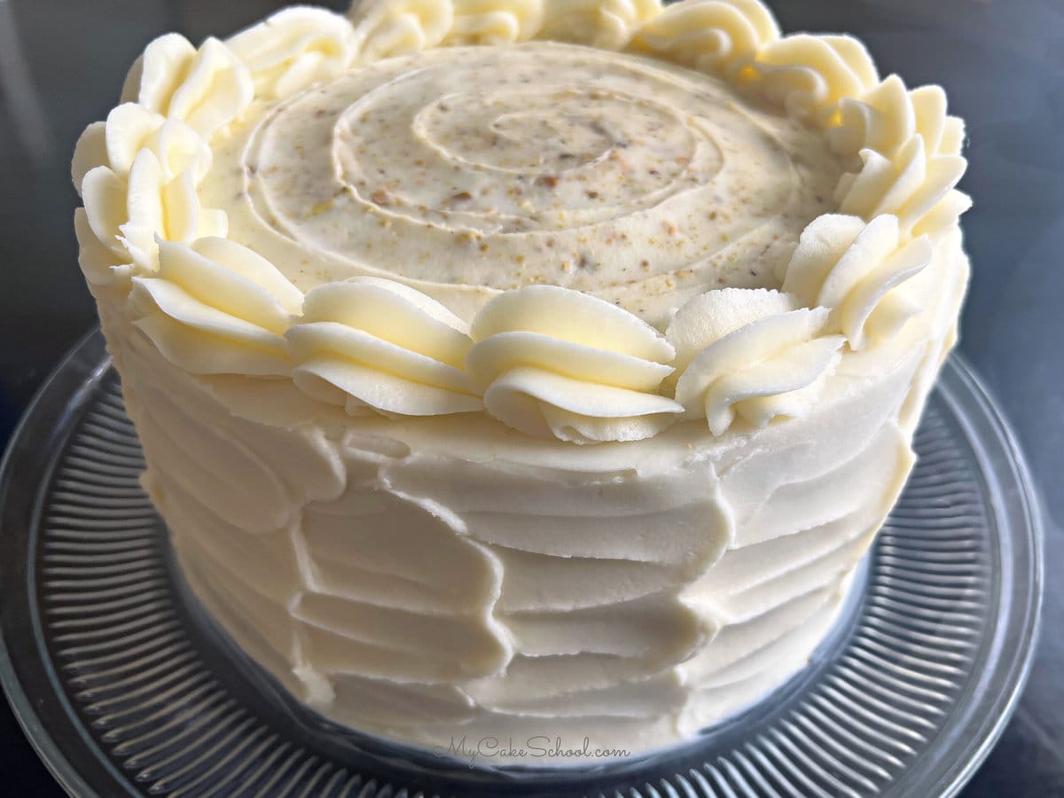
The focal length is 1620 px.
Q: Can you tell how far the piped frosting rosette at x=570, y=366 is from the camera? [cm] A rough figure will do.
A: approx. 33 cm
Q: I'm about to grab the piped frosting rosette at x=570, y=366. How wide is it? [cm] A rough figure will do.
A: approx. 3 cm
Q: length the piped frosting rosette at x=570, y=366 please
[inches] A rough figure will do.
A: approx. 2 in
